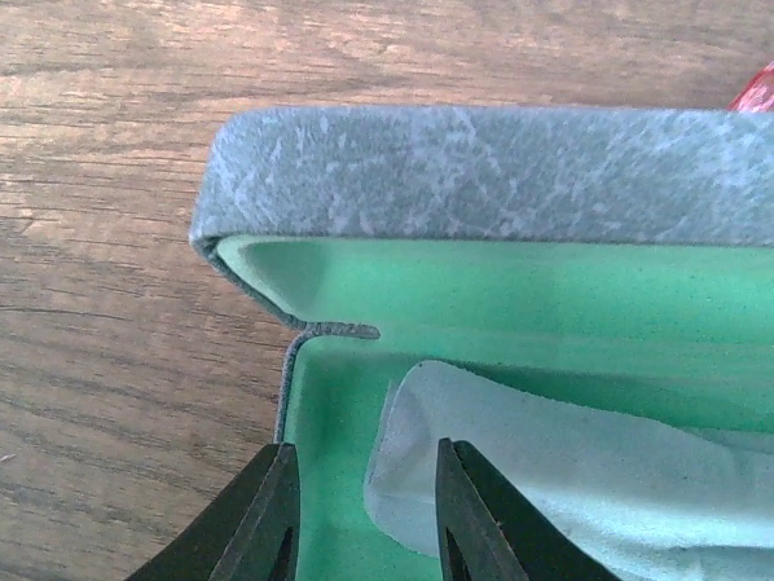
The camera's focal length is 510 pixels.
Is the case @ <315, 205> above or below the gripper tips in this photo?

above

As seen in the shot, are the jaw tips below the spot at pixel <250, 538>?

no

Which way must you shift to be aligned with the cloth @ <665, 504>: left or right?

right

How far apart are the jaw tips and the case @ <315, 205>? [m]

0.060 meters

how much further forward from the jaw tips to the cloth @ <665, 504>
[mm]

6 millimeters

